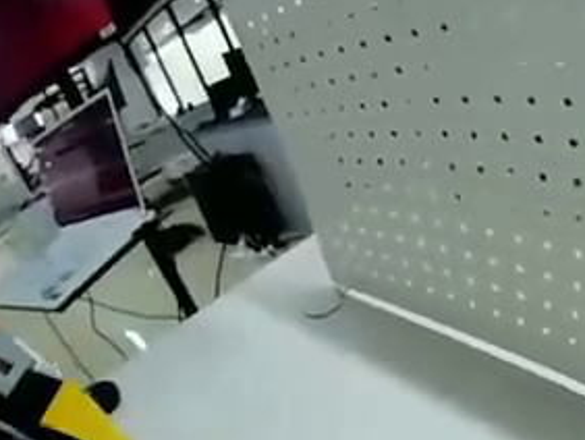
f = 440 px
Q1. Tell me: point (67,185) or point (177,239), which is nearer the camera?
1. point (67,185)
2. point (177,239)
A1. 1. point (67,185)

Q2. Which is further off, point (252,96) or point (505,144)?
1. point (505,144)
2. point (252,96)
A2. 2. point (252,96)

Q3. Please identify which of point (156,50) and point (187,175) is nearest the camera.
1. point (187,175)
2. point (156,50)
A3. 1. point (187,175)

Q4. Report the depth value at point (241,69).
1. 1.91 meters
2. 2.79 meters
A4. 2. 2.79 meters

